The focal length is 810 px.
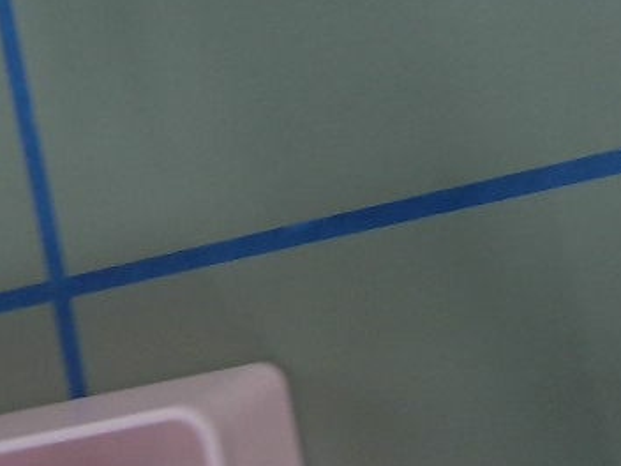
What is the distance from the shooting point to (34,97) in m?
0.402

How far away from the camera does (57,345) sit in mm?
408

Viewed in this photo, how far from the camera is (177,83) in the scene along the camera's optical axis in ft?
1.254

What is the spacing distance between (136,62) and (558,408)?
24.7 cm

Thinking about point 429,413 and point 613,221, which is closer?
point 613,221

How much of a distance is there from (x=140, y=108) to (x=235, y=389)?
0.463 feet

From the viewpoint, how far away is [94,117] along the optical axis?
0.394 metres

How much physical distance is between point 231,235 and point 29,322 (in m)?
0.114

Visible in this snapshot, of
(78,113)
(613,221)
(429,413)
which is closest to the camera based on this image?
(613,221)

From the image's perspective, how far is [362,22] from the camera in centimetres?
35.7

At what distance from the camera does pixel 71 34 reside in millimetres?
394

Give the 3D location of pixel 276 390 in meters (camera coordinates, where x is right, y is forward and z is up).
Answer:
(-0.015, 0.367, -0.069)

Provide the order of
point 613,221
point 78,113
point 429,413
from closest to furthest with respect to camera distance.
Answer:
point 613,221 → point 429,413 → point 78,113

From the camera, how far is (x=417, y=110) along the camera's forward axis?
354mm

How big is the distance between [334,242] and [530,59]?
11.8 cm

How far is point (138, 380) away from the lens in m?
0.399

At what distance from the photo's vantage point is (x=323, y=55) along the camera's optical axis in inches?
14.27

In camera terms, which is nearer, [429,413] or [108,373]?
[429,413]

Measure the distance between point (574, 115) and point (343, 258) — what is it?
11.8 cm

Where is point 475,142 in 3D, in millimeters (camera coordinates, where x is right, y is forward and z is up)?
(72, 349, 39)

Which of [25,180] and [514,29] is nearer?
[514,29]

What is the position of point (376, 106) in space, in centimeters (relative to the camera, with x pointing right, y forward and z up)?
(2.9, 35.9, 5.6)
